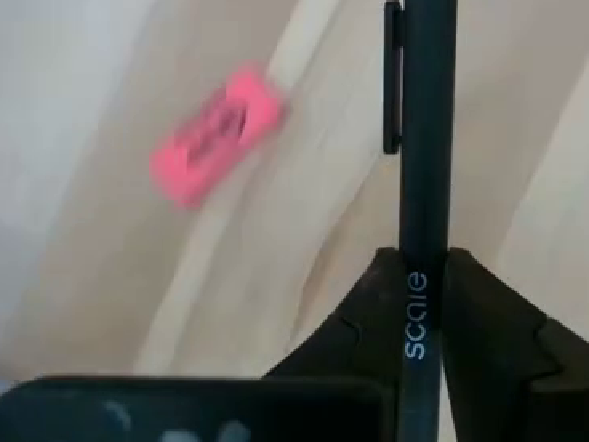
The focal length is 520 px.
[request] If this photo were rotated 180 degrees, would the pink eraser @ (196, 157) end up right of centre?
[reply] Yes.
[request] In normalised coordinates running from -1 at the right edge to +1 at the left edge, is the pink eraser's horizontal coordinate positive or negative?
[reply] Positive.
